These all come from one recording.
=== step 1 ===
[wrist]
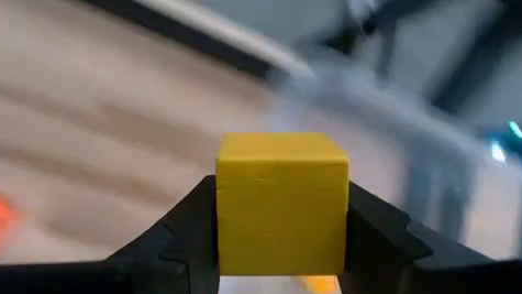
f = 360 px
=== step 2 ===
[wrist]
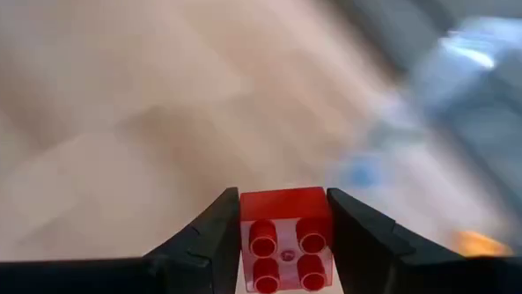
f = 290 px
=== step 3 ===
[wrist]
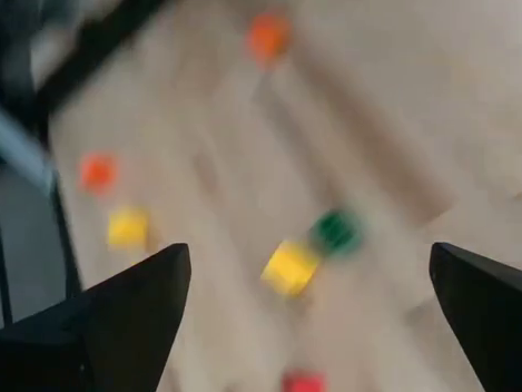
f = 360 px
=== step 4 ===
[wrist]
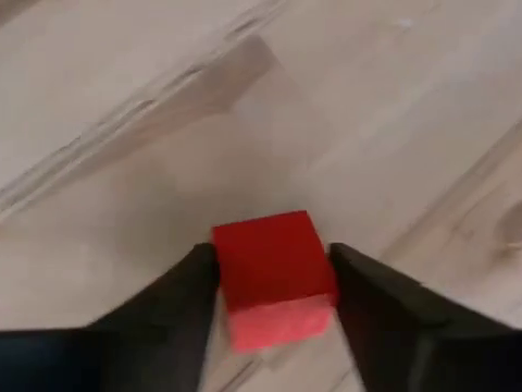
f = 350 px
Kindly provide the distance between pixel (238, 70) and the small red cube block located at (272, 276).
6.0 centimetres
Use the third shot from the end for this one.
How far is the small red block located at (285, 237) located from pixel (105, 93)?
25.4 centimetres
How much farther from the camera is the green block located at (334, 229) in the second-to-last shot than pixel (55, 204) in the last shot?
21.4 centimetres
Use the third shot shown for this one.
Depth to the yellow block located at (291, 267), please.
30.2 centimetres
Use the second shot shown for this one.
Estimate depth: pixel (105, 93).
27.4 centimetres
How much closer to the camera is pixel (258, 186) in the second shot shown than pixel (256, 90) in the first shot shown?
5.8 centimetres
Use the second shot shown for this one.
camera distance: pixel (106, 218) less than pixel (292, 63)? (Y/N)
Y
